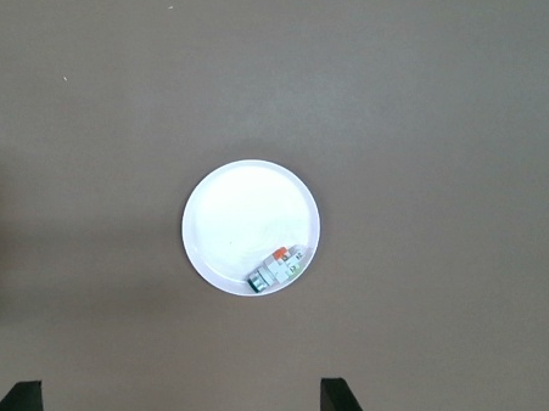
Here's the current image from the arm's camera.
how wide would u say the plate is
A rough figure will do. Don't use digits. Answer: eighteen centimetres
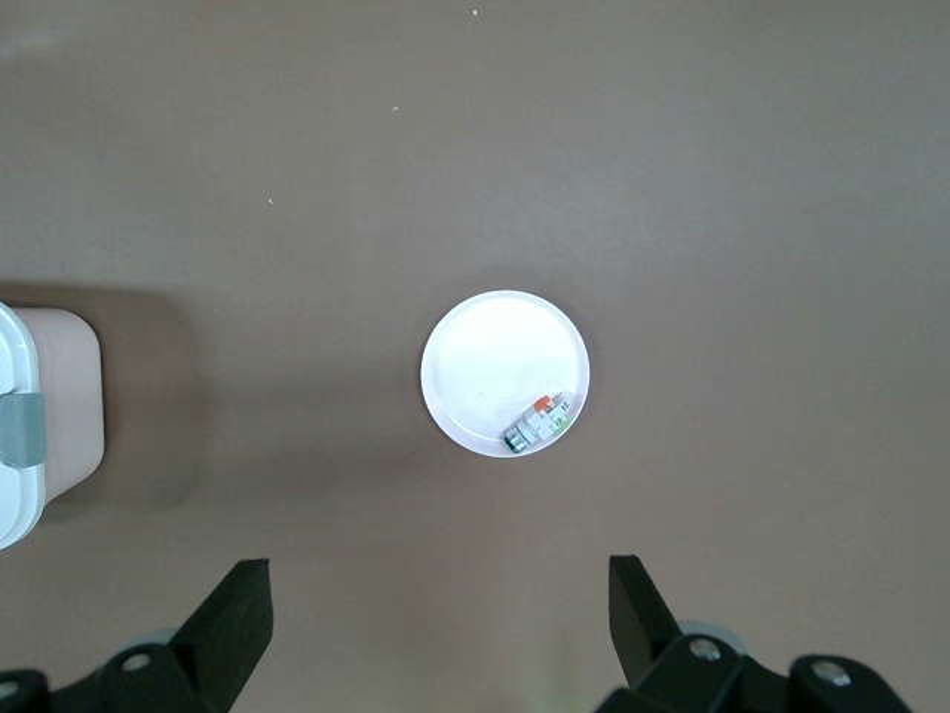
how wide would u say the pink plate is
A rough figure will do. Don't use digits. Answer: nineteen centimetres
